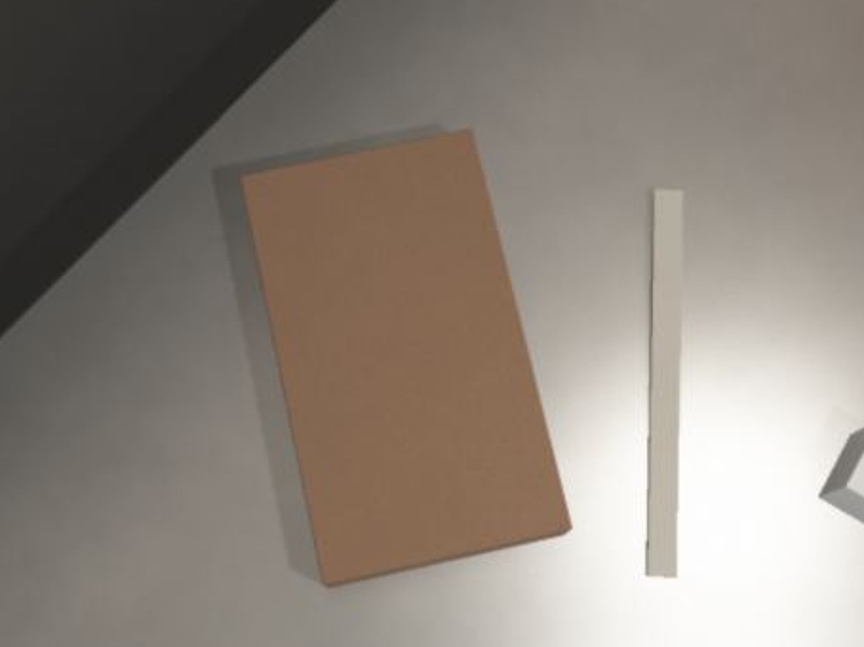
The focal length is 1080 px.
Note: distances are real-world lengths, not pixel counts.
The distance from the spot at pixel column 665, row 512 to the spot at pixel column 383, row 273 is 17.5cm.
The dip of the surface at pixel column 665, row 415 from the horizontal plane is 0 degrees.
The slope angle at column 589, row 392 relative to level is 0 degrees.
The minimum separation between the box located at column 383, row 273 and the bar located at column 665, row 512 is 3.9cm.
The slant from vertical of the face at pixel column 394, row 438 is 90 degrees.
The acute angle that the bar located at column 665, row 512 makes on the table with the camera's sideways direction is 87 degrees.
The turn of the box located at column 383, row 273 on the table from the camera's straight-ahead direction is 15 degrees.
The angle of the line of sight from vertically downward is 17 degrees.
